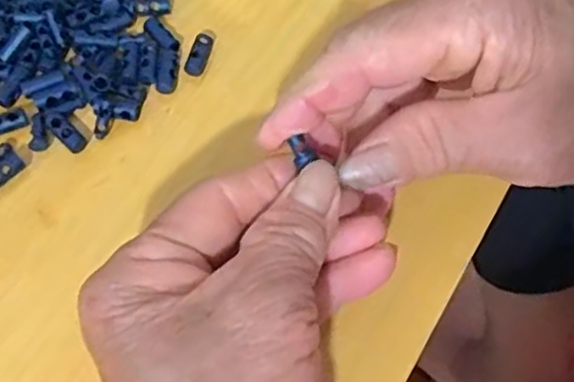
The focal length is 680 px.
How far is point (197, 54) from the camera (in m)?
0.292
